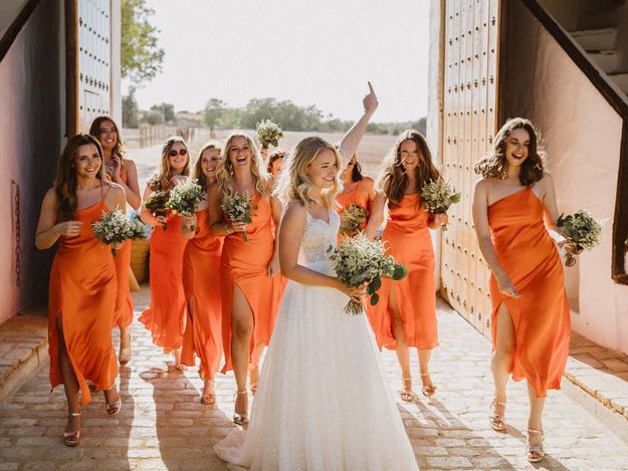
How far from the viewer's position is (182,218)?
6.06m

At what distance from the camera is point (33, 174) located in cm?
836

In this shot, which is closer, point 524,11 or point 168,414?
point 168,414

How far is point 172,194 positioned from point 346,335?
7.35 ft

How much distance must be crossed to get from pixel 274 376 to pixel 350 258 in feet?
3.09

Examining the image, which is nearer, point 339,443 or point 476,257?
point 339,443

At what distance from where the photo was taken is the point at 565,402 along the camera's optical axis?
6314 millimetres

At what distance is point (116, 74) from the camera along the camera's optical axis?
1076cm

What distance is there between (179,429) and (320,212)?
7.16ft

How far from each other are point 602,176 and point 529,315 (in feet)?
8.90

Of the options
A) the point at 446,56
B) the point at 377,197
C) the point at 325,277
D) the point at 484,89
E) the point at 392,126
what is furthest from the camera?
the point at 392,126

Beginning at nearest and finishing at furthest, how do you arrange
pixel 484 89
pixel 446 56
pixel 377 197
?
pixel 377 197
pixel 484 89
pixel 446 56

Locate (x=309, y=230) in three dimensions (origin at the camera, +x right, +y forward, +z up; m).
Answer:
(-0.02, 4.50, 0.03)

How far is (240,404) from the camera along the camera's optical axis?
579 centimetres

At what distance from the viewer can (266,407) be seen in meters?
4.59

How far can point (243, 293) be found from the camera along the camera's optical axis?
587 cm

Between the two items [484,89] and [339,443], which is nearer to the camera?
[339,443]

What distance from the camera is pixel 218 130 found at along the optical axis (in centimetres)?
4991

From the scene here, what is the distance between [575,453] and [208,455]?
2.58 meters

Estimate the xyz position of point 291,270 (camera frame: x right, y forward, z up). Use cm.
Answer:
(-13, 438, -21)

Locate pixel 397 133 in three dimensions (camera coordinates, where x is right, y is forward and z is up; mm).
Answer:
(5417, 47931, 6658)

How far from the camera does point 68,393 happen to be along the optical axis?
17.9 ft

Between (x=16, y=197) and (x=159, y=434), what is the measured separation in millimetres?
3696
